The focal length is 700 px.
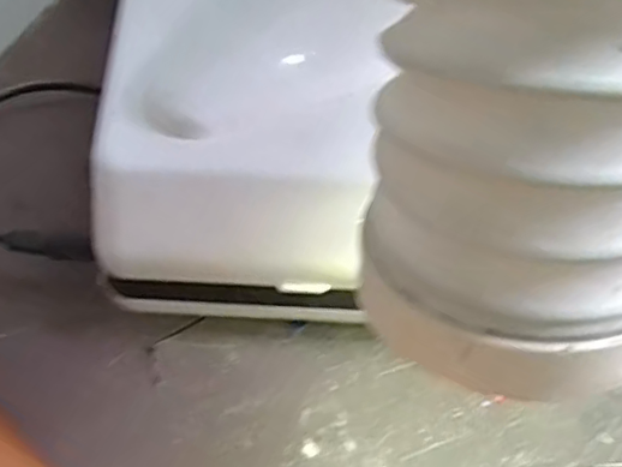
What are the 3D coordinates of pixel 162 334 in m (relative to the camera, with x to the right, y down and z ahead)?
(-0.054, 0.037, 0.244)

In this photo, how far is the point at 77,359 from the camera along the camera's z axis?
23.5 cm

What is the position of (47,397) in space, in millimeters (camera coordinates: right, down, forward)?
(-90, 56, 226)

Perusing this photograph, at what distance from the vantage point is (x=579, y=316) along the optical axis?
117mm

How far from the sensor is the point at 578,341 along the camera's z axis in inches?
4.64

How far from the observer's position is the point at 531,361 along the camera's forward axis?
4.73 inches

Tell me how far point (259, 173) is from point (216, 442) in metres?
0.090

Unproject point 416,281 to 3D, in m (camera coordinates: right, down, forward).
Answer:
(0.018, 0.009, 0.127)

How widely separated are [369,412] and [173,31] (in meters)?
0.138

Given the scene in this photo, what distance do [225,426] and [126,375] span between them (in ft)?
0.128

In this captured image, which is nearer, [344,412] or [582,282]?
[582,282]

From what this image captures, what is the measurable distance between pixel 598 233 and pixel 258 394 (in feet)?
0.501

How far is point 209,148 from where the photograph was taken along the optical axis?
0.675 ft

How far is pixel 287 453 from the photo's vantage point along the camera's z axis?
0.225 metres

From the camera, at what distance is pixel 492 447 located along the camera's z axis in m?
0.231

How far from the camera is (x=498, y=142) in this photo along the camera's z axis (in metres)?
0.105

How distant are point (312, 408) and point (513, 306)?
130 mm

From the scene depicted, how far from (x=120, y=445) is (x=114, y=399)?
0.017 m

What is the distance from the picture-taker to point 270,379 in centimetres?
23.9
